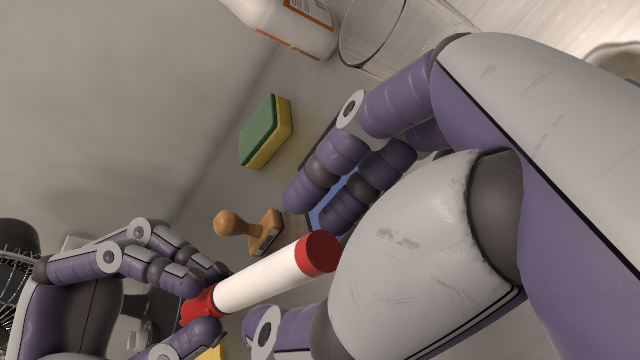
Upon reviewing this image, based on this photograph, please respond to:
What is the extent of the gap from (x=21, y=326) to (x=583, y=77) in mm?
294

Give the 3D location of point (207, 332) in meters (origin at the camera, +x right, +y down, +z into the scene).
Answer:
(-0.057, 0.077, 0.237)

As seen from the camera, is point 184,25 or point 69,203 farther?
point 69,203

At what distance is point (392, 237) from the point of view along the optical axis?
0.088 metres

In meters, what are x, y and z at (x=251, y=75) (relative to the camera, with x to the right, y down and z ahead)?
(-0.112, -0.171, 0.765)

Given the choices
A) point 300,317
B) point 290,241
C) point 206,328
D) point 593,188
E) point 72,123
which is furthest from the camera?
point 72,123

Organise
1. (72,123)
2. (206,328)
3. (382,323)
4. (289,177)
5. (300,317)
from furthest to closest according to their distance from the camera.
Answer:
(72,123) > (289,177) > (206,328) > (300,317) > (382,323)

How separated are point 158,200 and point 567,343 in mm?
915

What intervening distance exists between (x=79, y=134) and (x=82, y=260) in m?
0.595

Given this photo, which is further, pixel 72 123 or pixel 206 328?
pixel 72 123

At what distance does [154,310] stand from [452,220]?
2.596 ft

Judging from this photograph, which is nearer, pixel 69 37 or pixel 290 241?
pixel 290 241

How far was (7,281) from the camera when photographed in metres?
0.635

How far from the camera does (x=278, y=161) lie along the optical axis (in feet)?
2.043

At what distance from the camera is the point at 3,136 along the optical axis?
0.745 metres

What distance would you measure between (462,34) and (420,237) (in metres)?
0.073

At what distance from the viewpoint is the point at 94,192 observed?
86.1 centimetres

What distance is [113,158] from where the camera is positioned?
0.819 meters

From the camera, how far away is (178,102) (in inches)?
30.31

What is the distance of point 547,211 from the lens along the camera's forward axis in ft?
0.222

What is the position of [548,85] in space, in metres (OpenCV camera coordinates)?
(0.041, -0.017, 0.084)

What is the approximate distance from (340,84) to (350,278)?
464 mm

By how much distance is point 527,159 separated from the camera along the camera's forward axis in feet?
0.250
